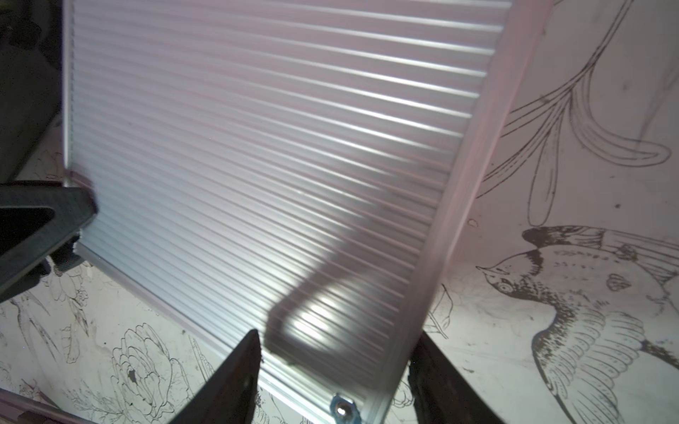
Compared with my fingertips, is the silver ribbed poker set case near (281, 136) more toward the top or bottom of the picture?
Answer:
top
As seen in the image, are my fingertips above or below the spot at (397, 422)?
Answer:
above
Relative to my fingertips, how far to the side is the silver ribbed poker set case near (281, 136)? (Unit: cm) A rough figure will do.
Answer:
2 left
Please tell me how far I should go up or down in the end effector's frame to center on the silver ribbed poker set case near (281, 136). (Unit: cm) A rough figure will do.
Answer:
7 up
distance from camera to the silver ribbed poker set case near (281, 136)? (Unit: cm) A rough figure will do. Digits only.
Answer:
9
